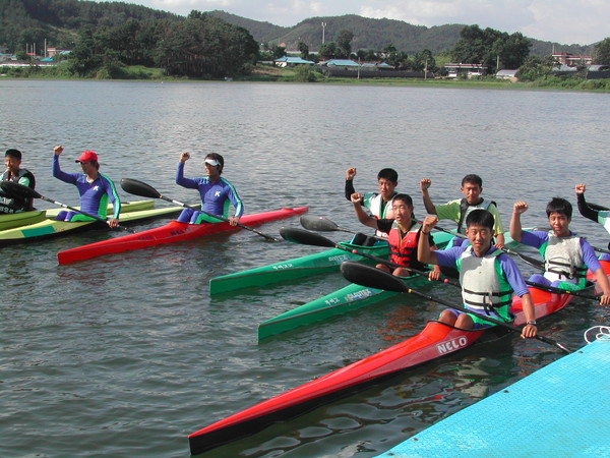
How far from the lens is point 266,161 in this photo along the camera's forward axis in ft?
90.0

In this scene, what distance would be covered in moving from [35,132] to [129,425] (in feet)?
102

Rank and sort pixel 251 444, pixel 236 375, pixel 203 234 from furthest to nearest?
pixel 203 234, pixel 236 375, pixel 251 444

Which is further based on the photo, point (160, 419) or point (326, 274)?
point (326, 274)

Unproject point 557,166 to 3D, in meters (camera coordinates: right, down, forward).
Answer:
(9.89, -2.45, 27.50)

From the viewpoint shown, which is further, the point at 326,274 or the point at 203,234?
the point at 203,234

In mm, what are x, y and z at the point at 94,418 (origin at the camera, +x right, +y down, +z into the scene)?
(-2208, 1984, 7352)

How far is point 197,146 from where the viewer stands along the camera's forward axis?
3173cm

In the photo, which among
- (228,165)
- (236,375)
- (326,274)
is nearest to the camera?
(236,375)

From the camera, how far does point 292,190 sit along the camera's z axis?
21266mm

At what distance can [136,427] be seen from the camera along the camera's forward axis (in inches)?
283

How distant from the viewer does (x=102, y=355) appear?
8883mm

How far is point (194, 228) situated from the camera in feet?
48.2

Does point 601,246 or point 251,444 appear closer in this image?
point 251,444

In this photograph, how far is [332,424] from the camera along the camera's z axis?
7145 millimetres

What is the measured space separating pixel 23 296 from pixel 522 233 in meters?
7.64

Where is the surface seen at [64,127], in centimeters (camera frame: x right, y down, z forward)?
(-1320, -555, 3856)

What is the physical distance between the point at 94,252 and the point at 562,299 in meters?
8.26

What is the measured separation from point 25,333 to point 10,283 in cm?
253

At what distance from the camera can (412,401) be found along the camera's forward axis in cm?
772

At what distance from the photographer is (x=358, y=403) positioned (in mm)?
7555

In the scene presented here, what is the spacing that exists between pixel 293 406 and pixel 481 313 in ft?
8.90

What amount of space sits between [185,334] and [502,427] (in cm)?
489
